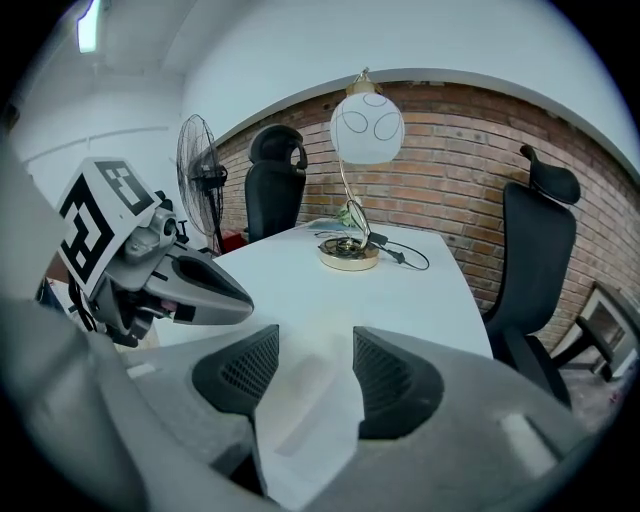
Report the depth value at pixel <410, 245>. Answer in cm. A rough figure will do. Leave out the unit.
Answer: 44
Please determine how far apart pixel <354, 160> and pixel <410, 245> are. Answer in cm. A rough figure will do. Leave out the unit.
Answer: 33
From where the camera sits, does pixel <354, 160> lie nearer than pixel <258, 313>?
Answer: Nope
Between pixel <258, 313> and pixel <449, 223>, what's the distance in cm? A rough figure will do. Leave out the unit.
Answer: 78
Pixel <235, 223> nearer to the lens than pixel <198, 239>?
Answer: Yep
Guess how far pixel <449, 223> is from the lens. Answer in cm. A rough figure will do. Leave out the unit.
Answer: 54
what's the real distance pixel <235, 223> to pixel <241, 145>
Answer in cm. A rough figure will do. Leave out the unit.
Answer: 77
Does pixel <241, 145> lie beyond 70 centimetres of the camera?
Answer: Yep
